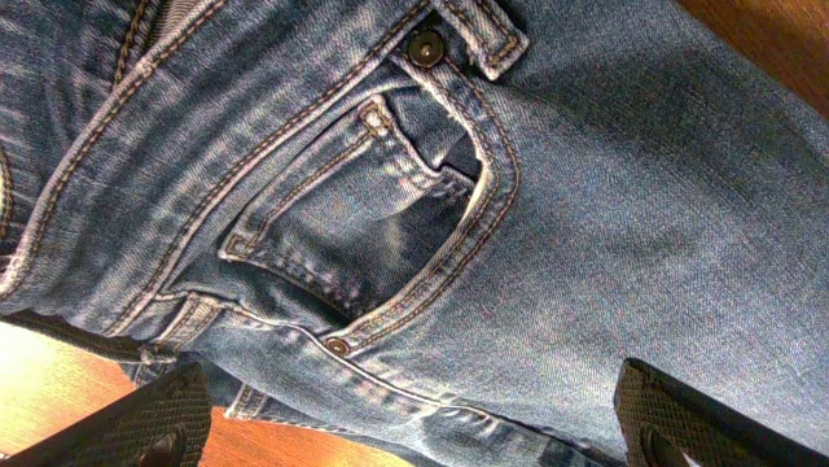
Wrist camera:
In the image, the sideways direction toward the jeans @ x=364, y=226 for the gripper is left.
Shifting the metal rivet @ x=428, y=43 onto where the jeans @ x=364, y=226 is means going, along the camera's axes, 2.7cm left, 6.4cm down and 3.6cm forward.
